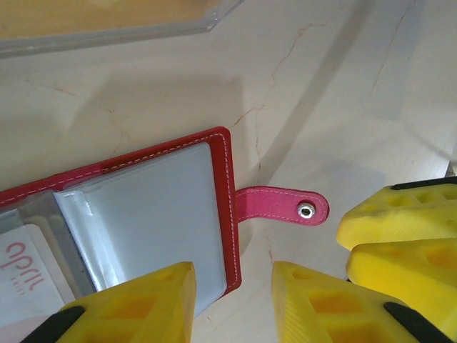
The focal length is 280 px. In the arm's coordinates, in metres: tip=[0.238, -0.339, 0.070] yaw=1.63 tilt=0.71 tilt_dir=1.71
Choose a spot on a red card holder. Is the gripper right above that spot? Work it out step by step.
Red card holder: at (294, 206)
Spot straight below the gripper: (170, 223)
Error right in the picture ≈ 0.066 m
Error up in the picture ≈ -0.010 m (measured in the arm's xy plane; from this camera angle, the point appears above the landing spot)
Picture right, in the arm's axes = (cos(yaw), sin(yaw)) = (cos(1.63), sin(1.63)) = (-0.059, 0.998)
Picture up, in the arm's axes = (-sin(yaw), cos(yaw)) = (-0.998, -0.059)
Move = error right × picture right + error up × picture up = 0.066 × (-0.059, 0.998) + (-0.010) × (-0.998, -0.059) = (0.006, 0.066) m
Target = tip + move = (0.238, -0.339) + (0.006, 0.066) = (0.244, -0.273) m
Length of the move = √(0.006² + 0.066²) = 0.066 m
Lined up (within 0.02 m)? 0.066 ≥ 0.02, so no
